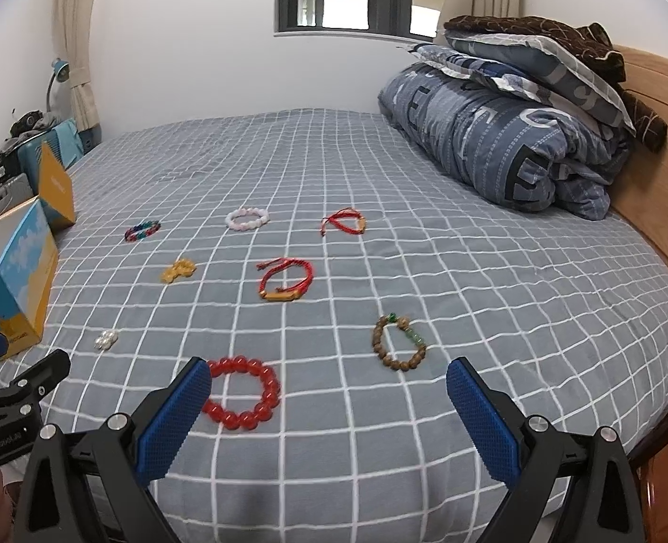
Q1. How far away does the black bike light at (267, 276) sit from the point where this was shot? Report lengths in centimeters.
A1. not in frame

Q2. Find the distance between point (210, 401) and point (340, 423). Report lengths in centimeters.
A2. 10

Q3. In this picture, how far from the camera is point (257, 94)? Report lengths in centimeters.
A3. 108

